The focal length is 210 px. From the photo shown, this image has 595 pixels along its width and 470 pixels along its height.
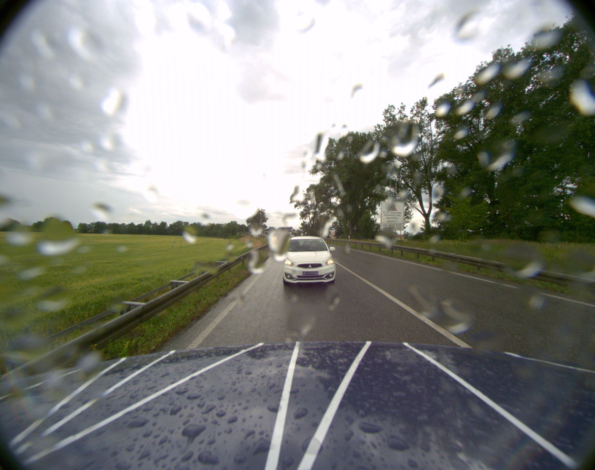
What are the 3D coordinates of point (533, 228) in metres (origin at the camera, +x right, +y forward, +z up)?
(28.95, 25.72, 1.06)

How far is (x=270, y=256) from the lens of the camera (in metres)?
15.8

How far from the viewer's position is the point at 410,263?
36.6ft

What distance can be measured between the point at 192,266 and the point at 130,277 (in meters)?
3.84

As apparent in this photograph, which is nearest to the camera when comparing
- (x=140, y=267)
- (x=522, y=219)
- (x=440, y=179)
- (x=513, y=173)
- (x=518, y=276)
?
(x=518, y=276)

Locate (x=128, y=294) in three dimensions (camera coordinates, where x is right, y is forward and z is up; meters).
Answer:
(-6.62, 8.12, -2.20)

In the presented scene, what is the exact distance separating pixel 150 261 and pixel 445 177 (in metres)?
57.5

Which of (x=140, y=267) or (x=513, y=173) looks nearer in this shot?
(x=140, y=267)

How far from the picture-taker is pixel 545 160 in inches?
970

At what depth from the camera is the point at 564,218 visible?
85.5 feet

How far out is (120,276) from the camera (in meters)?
12.9

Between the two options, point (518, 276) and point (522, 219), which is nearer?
point (518, 276)

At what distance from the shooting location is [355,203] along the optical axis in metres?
54.1

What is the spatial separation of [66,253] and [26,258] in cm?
633

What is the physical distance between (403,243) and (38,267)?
120 ft

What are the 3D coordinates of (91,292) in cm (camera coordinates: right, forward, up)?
(-848, 855, -227)

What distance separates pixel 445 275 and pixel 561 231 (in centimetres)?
3053

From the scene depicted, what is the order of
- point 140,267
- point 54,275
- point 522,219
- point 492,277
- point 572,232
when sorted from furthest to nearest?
point 522,219
point 572,232
point 140,267
point 54,275
point 492,277

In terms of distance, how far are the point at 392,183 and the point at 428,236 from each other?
15520 millimetres

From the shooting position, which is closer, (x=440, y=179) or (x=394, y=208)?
(x=394, y=208)

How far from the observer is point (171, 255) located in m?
25.4

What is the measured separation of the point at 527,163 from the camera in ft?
89.3

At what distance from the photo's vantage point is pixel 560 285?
5.35 metres
